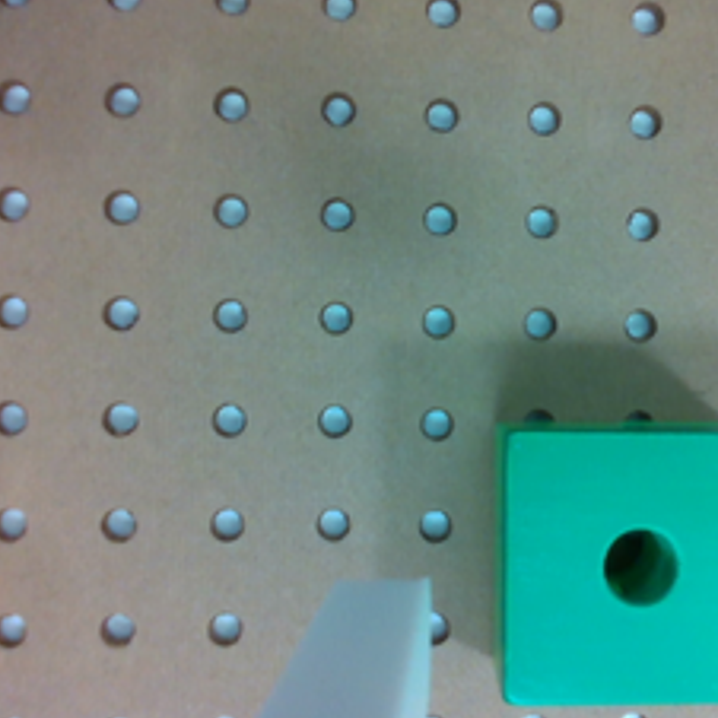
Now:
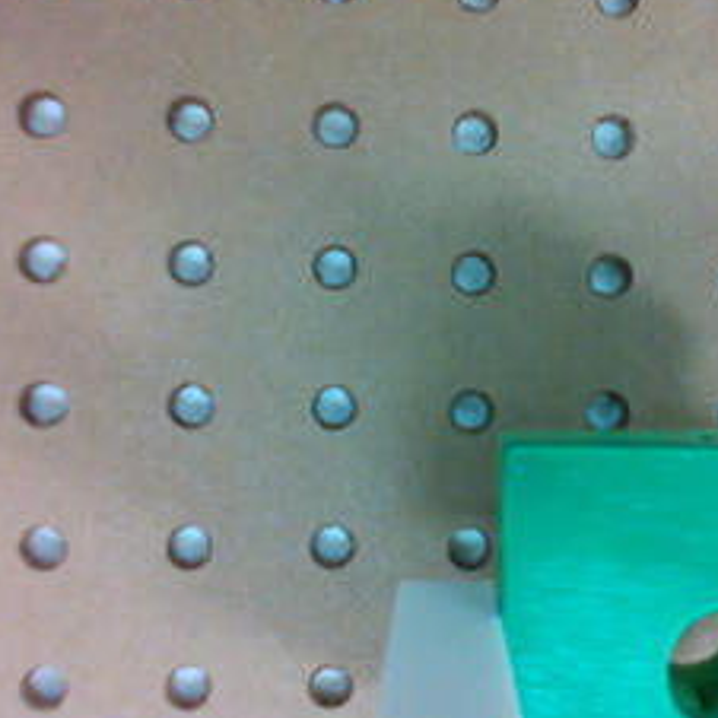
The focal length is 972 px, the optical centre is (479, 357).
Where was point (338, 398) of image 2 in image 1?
[337, 414]
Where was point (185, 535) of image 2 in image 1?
[224, 516]
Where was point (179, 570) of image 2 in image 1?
[219, 542]
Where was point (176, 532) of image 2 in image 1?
[217, 513]
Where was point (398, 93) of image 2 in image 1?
[383, 190]
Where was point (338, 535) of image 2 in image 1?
[337, 516]
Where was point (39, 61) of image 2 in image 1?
[118, 167]
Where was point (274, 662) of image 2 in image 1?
[290, 611]
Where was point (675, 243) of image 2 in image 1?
[588, 299]
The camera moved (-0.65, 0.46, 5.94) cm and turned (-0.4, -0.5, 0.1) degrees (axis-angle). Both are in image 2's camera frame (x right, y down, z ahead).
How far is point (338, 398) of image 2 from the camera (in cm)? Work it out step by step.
Same point in image 1: (337, 414)
Lens distortion: small
Corrected for the turn = (337, 414) rotated by (0.4, 0.5, -0.1) degrees = (346, 407)
Parallax in y = 407 - 398 = 9 px, too small to triangulate
Depth by eye ≈ 17.1 cm
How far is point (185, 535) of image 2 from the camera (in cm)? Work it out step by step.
Same point in image 1: (224, 516)
Lens distortion: small
Corrected for the turn = (224, 516) rotated by (0.4, 0.5, -0.1) degrees = (234, 509)
Parallax in x = 234 - 185 = 49 px
Pixels from centre = 234 - 479 = -245 px
Depth = (focal length * move right - pixels from centre * move ahead) / parallax = (972 * (-0.65) - (-245) * 5.94) / 49 = (-631.8 - (-1455.3)) / 49 = 823.5 / 49 = 16.8 cm
